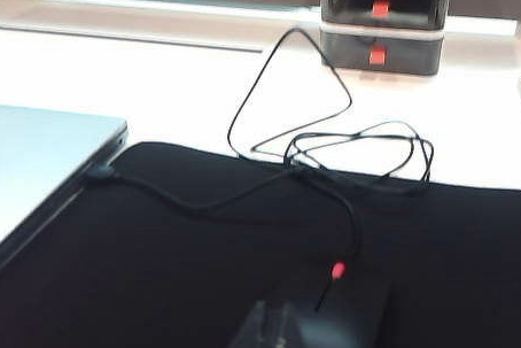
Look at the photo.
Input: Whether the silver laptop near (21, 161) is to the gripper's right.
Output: Nope
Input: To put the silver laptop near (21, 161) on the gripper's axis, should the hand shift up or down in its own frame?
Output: Down
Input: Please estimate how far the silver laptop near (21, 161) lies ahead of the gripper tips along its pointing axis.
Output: 9.6 inches
